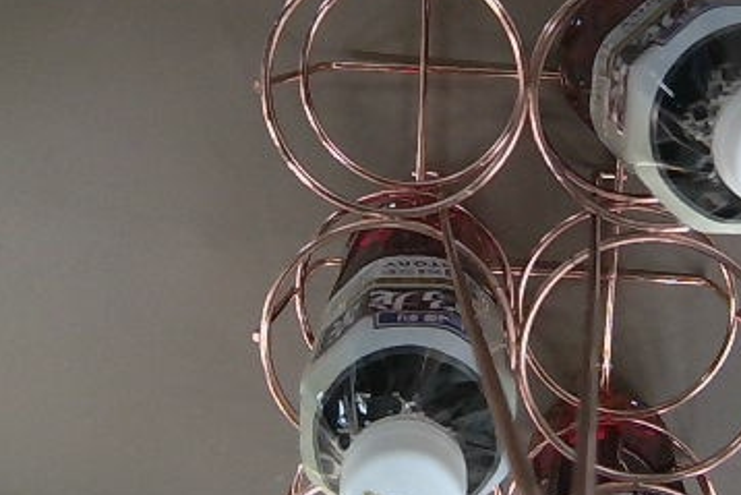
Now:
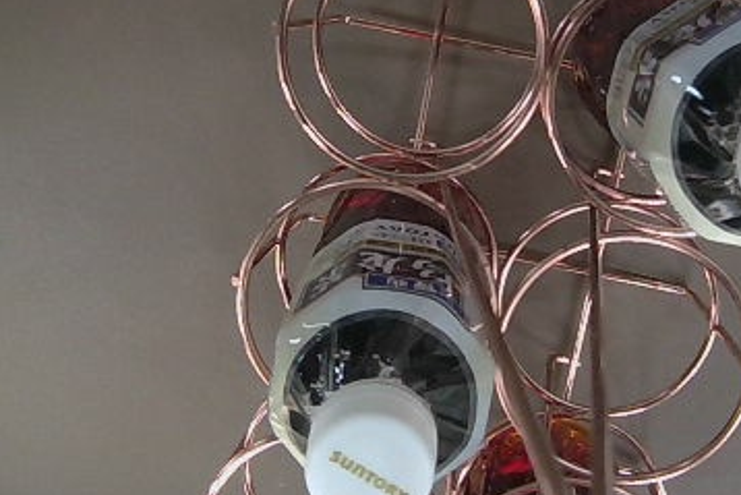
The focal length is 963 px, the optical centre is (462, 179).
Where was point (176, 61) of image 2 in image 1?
[169, 58]
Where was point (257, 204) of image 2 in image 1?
[252, 199]
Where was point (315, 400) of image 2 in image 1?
moved
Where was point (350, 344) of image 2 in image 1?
moved
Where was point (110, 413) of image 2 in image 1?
[110, 410]
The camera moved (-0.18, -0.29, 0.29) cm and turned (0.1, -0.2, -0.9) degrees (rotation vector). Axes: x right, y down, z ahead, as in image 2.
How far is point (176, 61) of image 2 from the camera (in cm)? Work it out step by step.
Same point in image 1: (169, 58)
Lens distortion: small
Corrected for the turn = (169, 58) rotated by (-0.1, 0.2, 0.9) degrees = (175, 55)
Disparity in y = 55 − 61 = -6 px, too small to triangulate
Estimated depth ≈ 43.8 cm
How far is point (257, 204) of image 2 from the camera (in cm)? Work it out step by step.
Same point in image 1: (252, 199)
Lens distortion: small
Corrected for the turn = (252, 199) rotated by (-0.1, 0.2, 0.9) degrees = (255, 197)
Disparity in y = 197 − 204 = -7 px, too small to triangulate
Estimated depth ≈ 44.4 cm
